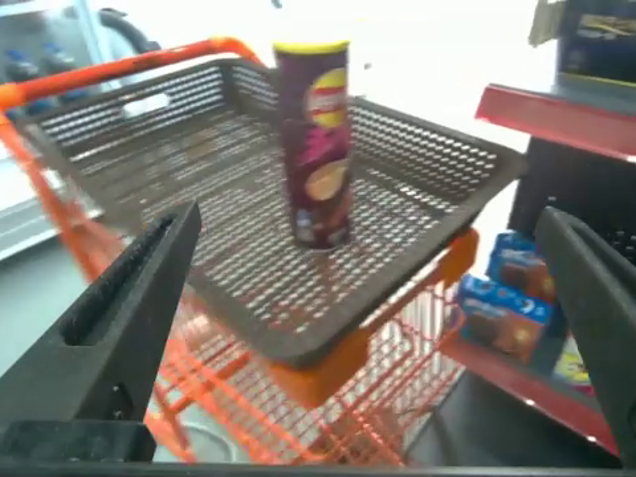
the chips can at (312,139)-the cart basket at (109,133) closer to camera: the chips can
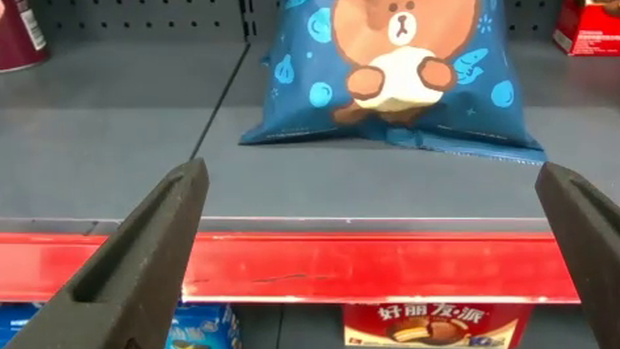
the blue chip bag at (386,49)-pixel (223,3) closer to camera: the blue chip bag at (386,49)
